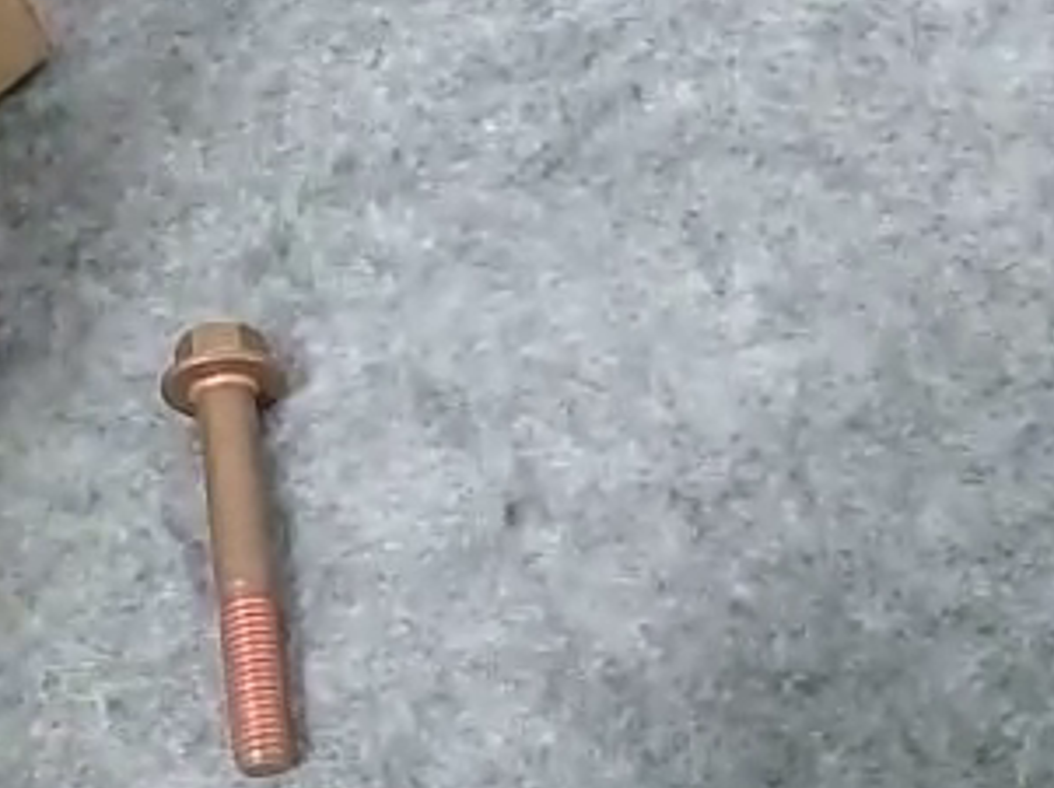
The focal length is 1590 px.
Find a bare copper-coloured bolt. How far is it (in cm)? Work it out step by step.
Pixel: (225, 372)
Edge pixels: (222, 323), (235, 764)
Size in pixels = √((235 - 222)² + (764 - 323)²) = 441 px
Physical size ≈ 7.1 cm
Distance from the camera = focal length × physical size / size in pixels = 1590 × 7.1 / 441 = 25.6 cm
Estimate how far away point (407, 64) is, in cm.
28.5
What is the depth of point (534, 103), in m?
0.276
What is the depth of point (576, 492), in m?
0.246
